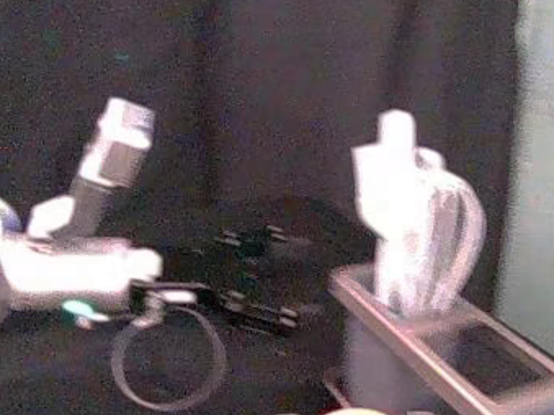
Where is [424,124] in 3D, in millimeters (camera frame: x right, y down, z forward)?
(235, -132, 1016)

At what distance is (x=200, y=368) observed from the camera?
0.58 m

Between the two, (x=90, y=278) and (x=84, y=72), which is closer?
(x=90, y=278)

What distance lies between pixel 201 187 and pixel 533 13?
1.838ft

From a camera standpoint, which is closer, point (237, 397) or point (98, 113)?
point (237, 397)

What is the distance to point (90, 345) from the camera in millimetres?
613

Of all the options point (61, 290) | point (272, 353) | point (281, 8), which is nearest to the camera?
point (61, 290)

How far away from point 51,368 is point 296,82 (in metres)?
0.54

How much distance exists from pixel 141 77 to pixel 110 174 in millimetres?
474

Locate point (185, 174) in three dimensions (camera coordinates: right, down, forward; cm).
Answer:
(-13.1, -4.9, 93.7)

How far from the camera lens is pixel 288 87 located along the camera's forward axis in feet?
3.10

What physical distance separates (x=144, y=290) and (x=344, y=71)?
1.889ft

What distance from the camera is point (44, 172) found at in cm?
86.7

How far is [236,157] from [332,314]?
0.36 m

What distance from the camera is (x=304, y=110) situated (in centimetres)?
96.7

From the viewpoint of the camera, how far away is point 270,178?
996 mm

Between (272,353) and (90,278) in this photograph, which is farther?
(272,353)

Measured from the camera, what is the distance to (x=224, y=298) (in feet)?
1.61

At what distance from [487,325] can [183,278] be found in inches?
9.40

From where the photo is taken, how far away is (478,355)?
33.0 cm

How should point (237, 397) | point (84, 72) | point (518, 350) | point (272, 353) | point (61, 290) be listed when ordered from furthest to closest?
point (84, 72) > point (272, 353) > point (237, 397) > point (61, 290) > point (518, 350)

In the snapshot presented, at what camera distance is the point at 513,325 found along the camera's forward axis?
1089mm

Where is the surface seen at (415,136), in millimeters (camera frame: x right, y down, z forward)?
(223, -114, 1022)
